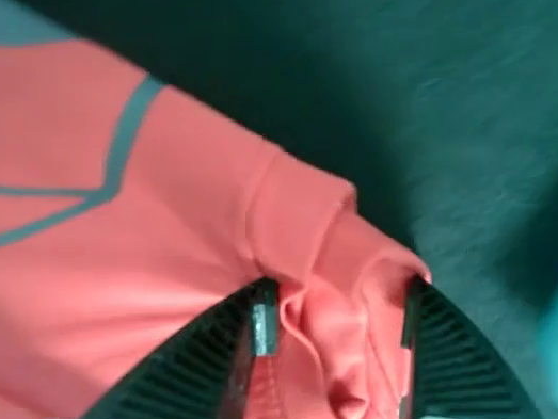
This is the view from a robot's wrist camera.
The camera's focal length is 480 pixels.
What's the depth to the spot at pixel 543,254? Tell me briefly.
136 millimetres, roughly.

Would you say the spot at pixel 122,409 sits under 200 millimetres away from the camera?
Yes

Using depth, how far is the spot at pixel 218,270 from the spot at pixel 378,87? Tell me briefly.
They're about 64 millimetres apart.

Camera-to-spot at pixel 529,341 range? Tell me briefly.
Roughly 143 millimetres from the viewpoint.

